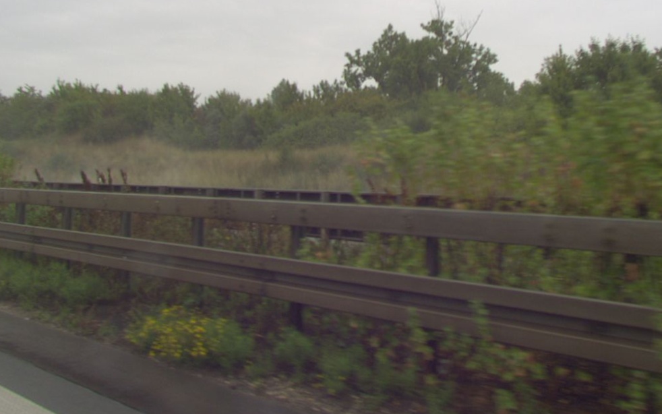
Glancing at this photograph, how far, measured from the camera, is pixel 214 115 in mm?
66776

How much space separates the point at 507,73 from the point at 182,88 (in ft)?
233

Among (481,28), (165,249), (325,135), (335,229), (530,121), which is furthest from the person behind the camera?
(325,135)

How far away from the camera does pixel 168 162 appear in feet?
187

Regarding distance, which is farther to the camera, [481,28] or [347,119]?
[347,119]

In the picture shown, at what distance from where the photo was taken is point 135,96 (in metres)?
70.8

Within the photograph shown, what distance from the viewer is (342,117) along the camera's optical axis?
181 feet

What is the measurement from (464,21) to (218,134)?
2478 inches

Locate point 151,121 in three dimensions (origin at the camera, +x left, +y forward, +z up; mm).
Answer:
(18320, 68500, 8523)

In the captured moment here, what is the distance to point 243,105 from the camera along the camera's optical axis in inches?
2698

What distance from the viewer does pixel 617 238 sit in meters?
3.61

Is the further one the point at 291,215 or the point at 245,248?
the point at 245,248

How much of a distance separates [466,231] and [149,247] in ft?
21.5

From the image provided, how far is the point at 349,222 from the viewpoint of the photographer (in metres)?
4.89

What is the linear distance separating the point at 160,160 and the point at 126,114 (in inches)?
685

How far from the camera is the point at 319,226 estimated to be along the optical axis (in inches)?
198

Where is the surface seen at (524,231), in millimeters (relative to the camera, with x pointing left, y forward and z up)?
(-1152, 4018, -141)

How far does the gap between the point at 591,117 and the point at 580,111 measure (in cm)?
188

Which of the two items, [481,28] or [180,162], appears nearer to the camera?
[481,28]

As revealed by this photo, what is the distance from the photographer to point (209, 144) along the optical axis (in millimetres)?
65423

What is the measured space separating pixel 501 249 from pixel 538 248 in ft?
1.41

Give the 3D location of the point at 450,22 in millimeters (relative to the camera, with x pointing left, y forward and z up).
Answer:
(-803, 4433, 1205)

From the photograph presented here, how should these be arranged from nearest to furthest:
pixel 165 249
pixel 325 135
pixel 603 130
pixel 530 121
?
pixel 165 249 < pixel 603 130 < pixel 530 121 < pixel 325 135
